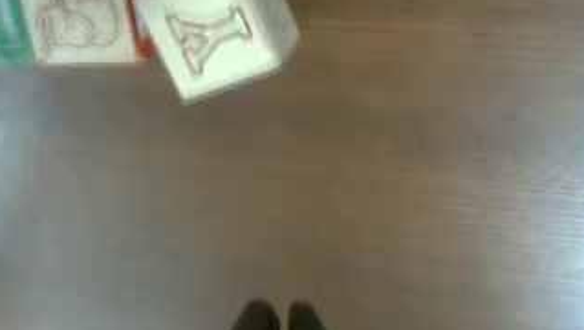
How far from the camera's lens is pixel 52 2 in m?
0.145

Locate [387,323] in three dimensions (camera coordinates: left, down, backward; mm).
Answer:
(-33, 54, -211)

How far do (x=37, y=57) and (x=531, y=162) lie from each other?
0.457 feet

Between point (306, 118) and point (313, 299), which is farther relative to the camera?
point (313, 299)

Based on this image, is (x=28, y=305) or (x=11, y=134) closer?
(x=11, y=134)

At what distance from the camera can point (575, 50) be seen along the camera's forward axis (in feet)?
0.507

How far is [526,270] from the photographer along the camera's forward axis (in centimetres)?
19.0

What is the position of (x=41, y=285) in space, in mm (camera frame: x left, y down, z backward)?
(101, 48, -240)

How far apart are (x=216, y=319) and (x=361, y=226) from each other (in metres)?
0.072

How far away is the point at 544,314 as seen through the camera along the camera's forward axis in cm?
19.6

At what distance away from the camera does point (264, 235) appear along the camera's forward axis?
0.671ft

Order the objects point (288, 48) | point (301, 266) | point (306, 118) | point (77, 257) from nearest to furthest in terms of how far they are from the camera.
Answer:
point (288, 48)
point (306, 118)
point (301, 266)
point (77, 257)

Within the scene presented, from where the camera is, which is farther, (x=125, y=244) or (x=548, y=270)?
(x=125, y=244)

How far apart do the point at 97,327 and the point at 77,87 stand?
10.5 cm

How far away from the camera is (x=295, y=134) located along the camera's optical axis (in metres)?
0.183

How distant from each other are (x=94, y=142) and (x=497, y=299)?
143 mm

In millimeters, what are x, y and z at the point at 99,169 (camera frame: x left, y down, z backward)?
(67, 1, -206)

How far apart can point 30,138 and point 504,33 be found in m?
0.159

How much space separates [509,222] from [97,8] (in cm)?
13.3

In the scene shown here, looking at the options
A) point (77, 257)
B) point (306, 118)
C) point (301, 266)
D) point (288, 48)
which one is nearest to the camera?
point (288, 48)

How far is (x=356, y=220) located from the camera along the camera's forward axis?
7.63 inches

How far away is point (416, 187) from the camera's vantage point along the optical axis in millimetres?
183

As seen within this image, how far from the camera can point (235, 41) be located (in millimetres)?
142
